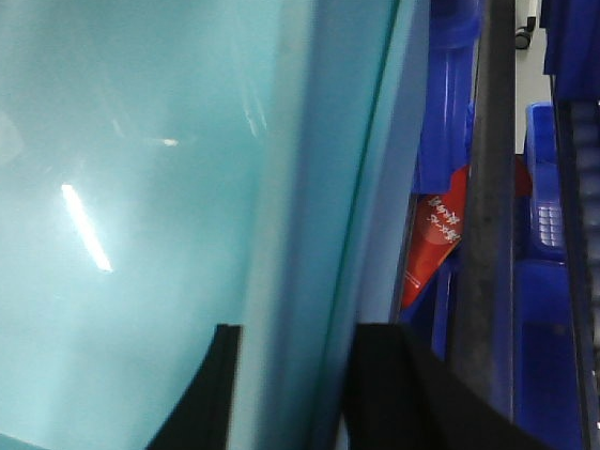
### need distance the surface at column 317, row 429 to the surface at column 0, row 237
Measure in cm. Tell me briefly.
I'd say 18.5 cm.

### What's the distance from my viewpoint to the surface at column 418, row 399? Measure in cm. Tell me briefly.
8.4 cm.

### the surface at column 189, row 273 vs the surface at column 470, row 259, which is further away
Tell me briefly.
The surface at column 470, row 259 lies farther out.

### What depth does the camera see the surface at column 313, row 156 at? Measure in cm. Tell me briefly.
Approximately 8.2 cm.

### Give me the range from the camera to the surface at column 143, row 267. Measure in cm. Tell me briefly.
Estimated at 20.8 cm.

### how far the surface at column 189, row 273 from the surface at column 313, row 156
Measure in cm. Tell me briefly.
I'd say 13.4 cm.

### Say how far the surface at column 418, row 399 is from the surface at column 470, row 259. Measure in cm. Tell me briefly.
Approximately 32.8 cm.

